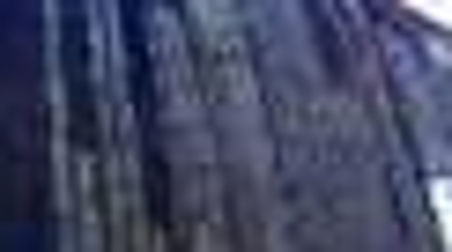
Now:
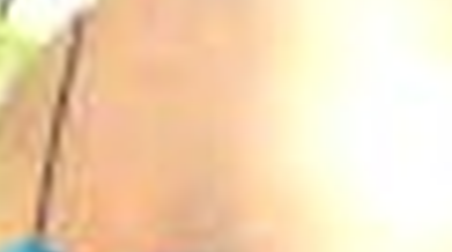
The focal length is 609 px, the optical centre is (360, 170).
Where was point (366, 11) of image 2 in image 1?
out of view
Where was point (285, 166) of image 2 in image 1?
out of view
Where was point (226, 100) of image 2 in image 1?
out of view
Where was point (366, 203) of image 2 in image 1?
out of view
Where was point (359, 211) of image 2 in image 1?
out of view
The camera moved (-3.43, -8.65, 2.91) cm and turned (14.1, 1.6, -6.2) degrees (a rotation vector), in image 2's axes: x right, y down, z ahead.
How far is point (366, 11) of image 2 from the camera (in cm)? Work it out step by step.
In image 1: out of view, so can't triangulate
Depth by eye ≈ 29.7 cm
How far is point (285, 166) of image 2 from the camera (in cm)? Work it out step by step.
In image 1: out of view, so can't triangulate
Depth by eye ≈ 31.5 cm
